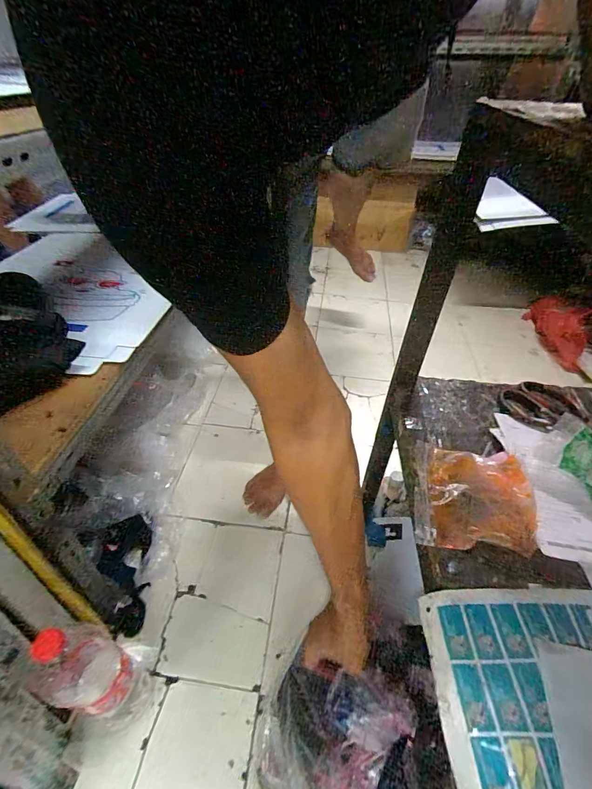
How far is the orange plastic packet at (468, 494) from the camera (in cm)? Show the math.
Opposite edges: (414, 502), (535, 502)
Real size ≈ 13.0 cm
Apparent size = 535 − 414 = 121 px
Focal length ≈ 370 px
Distance from the camera = focal length × real size ÷ apparent size = 370 × 13.0 ÷ 121 = 39.8 cm
